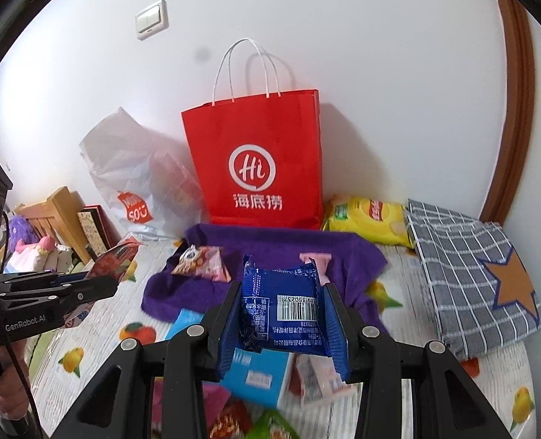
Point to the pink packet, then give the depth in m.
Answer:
[115,262], 0.159 m

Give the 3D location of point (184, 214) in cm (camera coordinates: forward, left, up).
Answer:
(46.1, 18.3, 1.2)

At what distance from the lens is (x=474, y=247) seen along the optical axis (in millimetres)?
322

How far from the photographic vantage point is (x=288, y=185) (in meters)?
0.373

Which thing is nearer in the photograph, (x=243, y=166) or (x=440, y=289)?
(x=440, y=289)

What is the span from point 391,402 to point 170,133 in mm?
572

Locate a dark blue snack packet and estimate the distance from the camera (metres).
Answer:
(282, 312), 0.095 metres

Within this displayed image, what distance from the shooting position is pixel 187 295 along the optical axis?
356mm

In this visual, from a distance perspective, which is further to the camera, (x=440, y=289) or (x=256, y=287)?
(x=440, y=289)

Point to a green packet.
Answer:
(275,436)

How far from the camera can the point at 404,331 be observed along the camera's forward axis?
0.814ft

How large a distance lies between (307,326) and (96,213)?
92.6 cm

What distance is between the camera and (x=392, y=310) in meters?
0.280

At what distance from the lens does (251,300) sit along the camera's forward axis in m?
0.098

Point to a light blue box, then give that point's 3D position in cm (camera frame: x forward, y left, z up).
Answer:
[256, 376], at (18.9, 1.6, -15.7)

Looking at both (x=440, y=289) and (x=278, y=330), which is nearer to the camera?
(x=278, y=330)

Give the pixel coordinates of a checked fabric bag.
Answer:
[471, 270]

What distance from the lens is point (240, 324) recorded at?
0.309 ft

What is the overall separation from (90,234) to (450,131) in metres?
1.198

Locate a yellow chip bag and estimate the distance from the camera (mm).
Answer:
(366, 218), 408 mm

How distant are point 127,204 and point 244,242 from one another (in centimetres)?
29.2

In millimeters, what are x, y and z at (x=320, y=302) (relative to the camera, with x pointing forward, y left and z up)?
(100, -23, -39)

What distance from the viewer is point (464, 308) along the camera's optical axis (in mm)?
226
